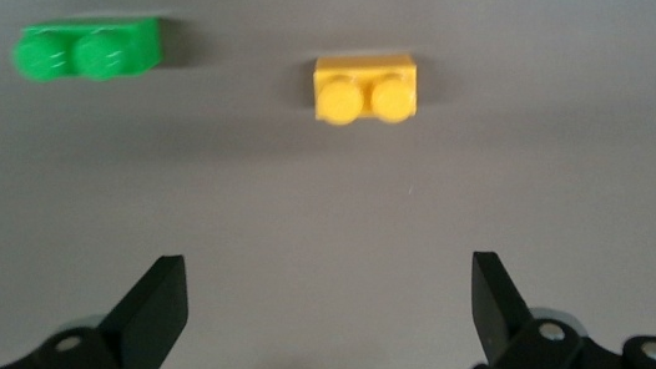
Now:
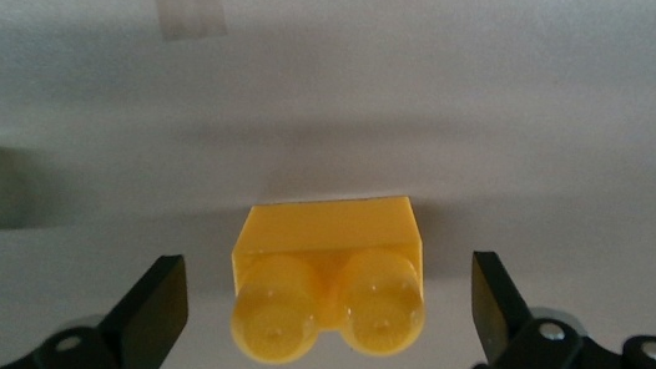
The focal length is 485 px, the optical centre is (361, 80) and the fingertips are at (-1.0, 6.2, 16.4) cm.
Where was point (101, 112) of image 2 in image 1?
[233, 1]
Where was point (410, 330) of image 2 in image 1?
[409, 104]
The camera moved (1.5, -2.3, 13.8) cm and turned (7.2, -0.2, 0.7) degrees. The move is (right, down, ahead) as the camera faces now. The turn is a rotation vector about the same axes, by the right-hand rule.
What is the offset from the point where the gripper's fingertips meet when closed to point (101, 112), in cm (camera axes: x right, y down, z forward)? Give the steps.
In image 1: (233, 1)
Lens distortion: small
With the camera's turn undone = (233, 1) rotated by (-7.2, 0.2, -0.7) degrees = (236, 64)
Shift in x = 236 - 101 = 135 px
Pixels from centre = 236 - 361 = -125 px
Depth = (focal length * move right - pixels from centre * move ahead) / shift = (485 * 1.5 - (-125) * 13.8) / 135 = (727.5 - (-1725)) / 135 = 2452.5 / 135 = 18.2 cm
Right of the camera = (x - centre x) * depth / focal length = (101 - 361) * 18.2 / 485 = -9.8 cm
Down from the camera = (y - centre y) * depth / focal length = (112 - 80) * 18.2 / 485 = 1.2 cm
Offset = (right, down, depth) - fingertips = (-9.8, 1.2, 18.2) - (-1.0, 6.2, 16.4) = (-8.8, -5.0, 1.8) cm
Would the fingertips close on that exact spot? no
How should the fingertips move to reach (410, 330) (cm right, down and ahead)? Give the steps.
In image 1: (409, 104)
Lens distortion: small
With the camera's turn undone = (409, 104) rotated by (-7.2, 0.2, -0.7) degrees = (412, 165)
Shift in y = 165 - 330 = -165 px
Pixels from centre = 165 - 80 = 85 px
Depth = (focal length * move down - pixels from centre * move ahead) / shift = (485 * (-2.3) - 85 * 13.8) / (-165) = (-1115.5 - 1173) / (-165) = -2288.5 / (-165) = 13.9 cm
Right of the camera = (x - centre x) * depth / focal length = (410 - 361) * 13.9 / 485 = 1.4 cm
Down from the camera = (y - centre y) * depth / focal length = (330 - 80) * 13.9 / 485 = 7.2 cm
Offset = (right, down, depth) - fingertips = (1.4, 7.2, 13.9) - (-1.0, 6.2, 16.4) = (2.4, 1.0, -2.5) cm
Would the fingertips close on that exact spot? maybe
